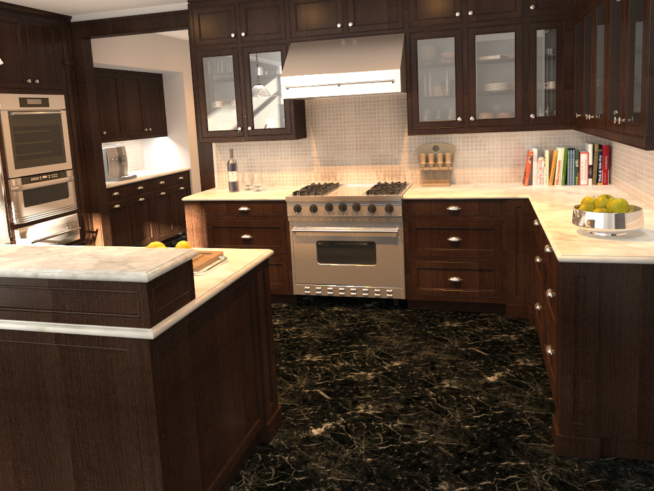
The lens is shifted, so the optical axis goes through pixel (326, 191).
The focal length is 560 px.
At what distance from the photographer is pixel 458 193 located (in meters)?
4.18

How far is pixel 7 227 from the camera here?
466 cm

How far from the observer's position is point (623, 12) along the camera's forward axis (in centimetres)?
258

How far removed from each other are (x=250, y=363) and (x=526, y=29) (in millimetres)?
3089

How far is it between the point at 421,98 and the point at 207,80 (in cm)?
184

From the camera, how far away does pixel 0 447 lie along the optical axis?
2029mm

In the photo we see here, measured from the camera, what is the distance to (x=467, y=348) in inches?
144

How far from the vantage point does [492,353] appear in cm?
355

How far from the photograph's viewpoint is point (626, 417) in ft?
7.92

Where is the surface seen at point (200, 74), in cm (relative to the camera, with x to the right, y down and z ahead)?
(-109, -101, 485)

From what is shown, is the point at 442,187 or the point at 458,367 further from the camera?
the point at 442,187

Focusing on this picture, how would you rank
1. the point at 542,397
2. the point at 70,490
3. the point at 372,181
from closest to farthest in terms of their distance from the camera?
the point at 70,490, the point at 542,397, the point at 372,181

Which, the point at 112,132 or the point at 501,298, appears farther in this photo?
the point at 112,132

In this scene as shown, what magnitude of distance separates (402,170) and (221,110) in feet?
5.38

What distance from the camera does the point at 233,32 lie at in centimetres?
472

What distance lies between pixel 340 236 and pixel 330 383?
1.37 meters

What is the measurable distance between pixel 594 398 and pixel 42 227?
180 inches

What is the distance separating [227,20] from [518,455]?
3817 mm

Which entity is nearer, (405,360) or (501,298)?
(405,360)

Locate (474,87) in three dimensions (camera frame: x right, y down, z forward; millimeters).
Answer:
(1122, -790, 4277)

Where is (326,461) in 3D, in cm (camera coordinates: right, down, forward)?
(0, 121, 253)

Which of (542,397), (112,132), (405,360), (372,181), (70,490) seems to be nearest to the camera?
(70,490)

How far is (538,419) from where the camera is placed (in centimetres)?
279
